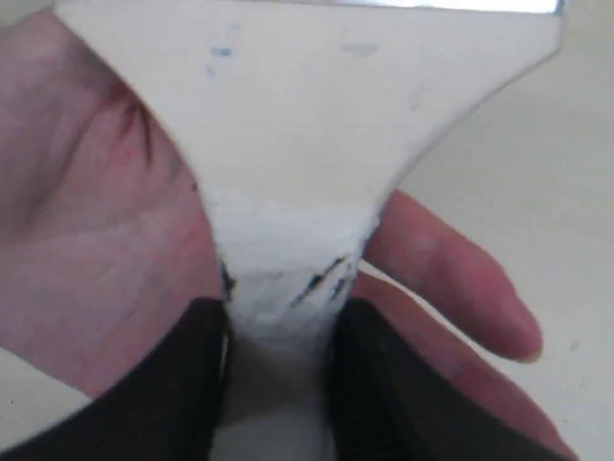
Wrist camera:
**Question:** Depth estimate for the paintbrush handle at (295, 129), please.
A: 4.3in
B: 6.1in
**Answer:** A

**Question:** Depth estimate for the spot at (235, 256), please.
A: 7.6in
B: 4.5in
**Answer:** B

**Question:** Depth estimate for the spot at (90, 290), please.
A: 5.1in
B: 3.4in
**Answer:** A

